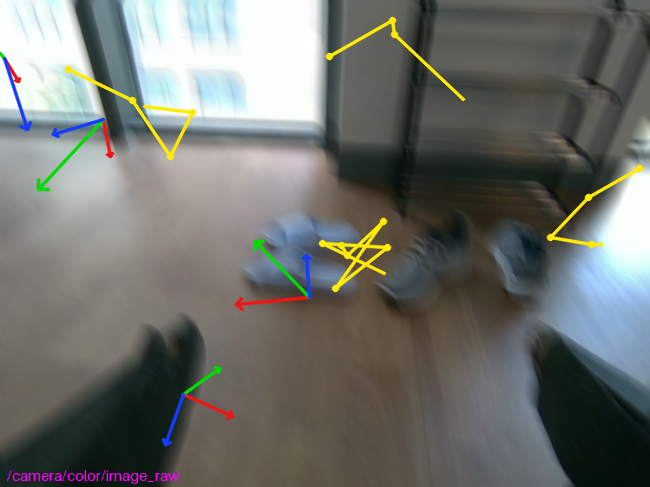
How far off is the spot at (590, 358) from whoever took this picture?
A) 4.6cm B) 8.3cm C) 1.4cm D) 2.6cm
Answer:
B
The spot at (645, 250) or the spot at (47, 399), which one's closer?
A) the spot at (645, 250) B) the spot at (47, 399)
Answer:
B
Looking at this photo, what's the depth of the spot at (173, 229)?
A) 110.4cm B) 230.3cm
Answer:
A
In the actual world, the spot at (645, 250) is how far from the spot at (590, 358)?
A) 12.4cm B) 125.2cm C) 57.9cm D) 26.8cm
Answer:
B
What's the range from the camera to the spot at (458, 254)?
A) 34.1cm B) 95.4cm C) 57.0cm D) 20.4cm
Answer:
B
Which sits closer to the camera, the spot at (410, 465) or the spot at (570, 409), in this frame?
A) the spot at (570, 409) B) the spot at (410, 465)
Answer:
A
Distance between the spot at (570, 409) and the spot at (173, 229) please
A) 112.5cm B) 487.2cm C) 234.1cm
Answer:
A
